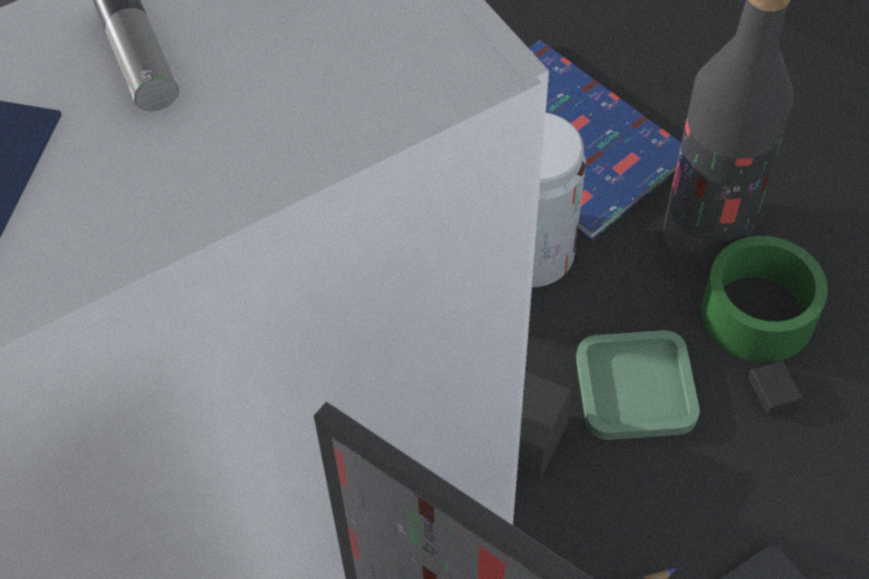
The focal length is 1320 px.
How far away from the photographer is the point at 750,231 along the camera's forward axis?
1125 mm

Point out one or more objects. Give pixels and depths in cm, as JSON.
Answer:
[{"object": "block", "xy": [775, 387], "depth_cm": 106.4}, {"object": "tray", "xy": [636, 384], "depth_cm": 108.1}]

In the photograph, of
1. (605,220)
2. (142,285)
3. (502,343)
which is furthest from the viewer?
(605,220)

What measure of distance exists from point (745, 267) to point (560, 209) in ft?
0.617

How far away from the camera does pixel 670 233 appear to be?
1146 mm

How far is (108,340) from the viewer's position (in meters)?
0.499

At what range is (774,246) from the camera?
110.1 centimetres

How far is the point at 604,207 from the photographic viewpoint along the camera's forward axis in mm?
1171

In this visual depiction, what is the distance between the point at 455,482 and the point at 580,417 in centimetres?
29.8

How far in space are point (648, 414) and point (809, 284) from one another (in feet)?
0.578

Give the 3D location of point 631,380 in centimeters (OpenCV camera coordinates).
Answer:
(16.1, 7.5, 108.3)

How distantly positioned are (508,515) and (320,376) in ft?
1.026

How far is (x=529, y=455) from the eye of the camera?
1.011 metres

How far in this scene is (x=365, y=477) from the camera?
528 millimetres

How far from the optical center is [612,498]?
102.9cm

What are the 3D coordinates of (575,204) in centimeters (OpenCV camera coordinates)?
(11.3, -6.9, 106.1)

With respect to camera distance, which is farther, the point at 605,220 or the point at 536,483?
the point at 605,220

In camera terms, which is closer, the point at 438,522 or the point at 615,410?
the point at 438,522
